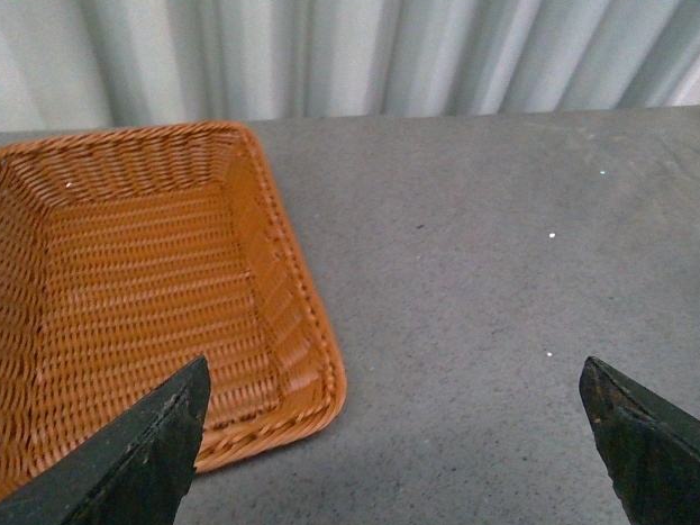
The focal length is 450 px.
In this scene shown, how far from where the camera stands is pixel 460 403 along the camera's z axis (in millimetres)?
367

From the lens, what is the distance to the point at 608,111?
2.571 feet

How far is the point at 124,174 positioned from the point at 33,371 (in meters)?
0.219

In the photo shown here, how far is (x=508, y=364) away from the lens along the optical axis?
398 mm

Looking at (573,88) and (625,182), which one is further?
(573,88)

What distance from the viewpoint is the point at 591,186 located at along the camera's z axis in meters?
0.616

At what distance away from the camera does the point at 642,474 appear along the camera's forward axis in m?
0.081

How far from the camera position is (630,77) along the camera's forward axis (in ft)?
2.466

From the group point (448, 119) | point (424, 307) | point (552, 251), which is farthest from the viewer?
point (448, 119)

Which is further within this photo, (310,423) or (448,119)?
(448,119)

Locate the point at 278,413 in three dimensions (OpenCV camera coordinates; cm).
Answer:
(-5.3, 11.2, 33.1)

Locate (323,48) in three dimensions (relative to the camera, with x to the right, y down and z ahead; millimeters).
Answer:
(-37, -297, 622)

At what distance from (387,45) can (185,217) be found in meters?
0.382

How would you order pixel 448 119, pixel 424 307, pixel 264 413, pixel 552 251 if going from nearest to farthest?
pixel 264 413 → pixel 424 307 → pixel 552 251 → pixel 448 119

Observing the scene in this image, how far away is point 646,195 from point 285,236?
0.525 meters

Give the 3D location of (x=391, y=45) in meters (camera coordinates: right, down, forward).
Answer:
(0.060, -0.314, 0.646)

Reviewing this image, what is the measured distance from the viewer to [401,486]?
1.038ft

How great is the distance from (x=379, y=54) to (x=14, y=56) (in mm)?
438

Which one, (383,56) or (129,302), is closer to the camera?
(129,302)

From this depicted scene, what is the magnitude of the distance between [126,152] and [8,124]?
220mm

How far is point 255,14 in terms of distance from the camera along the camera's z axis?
54.3 cm

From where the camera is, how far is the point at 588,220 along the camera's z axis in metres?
0.560

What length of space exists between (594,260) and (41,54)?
66.4 centimetres
